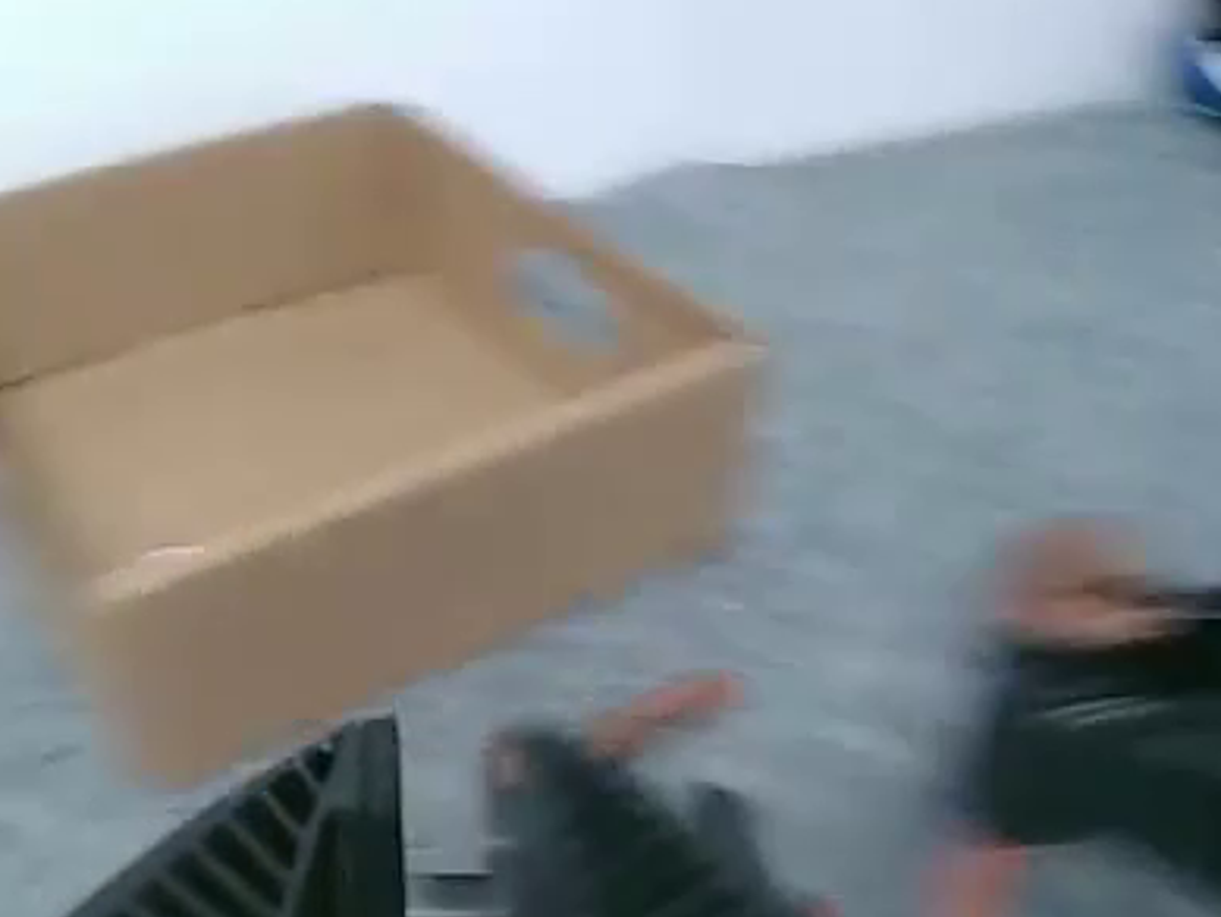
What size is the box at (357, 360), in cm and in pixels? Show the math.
Physical size ≈ 19.6 cm
Edge pixels: (10, 521), (608, 245)
Size in the image = √((608 − 10)² + (521 − 245)²) = 659 px
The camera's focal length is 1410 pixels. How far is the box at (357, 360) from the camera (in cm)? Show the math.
Distance = focal length × physical size / size in the image = 1410 × 19.6 / 659 = 41.9 cm
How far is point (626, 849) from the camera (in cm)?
10.4
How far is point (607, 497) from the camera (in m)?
0.37
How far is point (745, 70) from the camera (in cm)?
59.4
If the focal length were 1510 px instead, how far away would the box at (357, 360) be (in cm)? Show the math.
Distance = focal length × physical size / size in the image = 1510 × 19.6 / 659 = 44.9 cm
